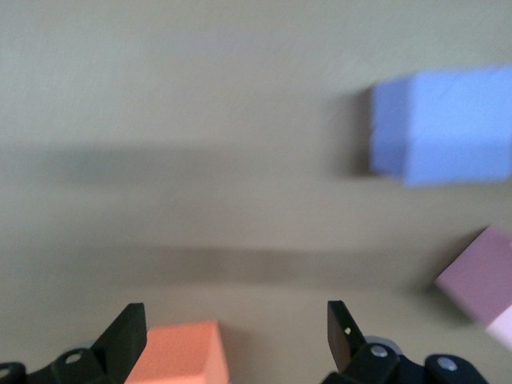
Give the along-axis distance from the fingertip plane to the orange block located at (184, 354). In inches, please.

2.3in.

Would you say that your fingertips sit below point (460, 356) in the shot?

No.

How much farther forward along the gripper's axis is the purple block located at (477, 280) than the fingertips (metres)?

0.049m.

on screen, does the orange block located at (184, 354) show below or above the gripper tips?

Below.

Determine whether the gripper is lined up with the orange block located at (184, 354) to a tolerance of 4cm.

No.

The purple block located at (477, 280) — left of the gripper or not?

No.

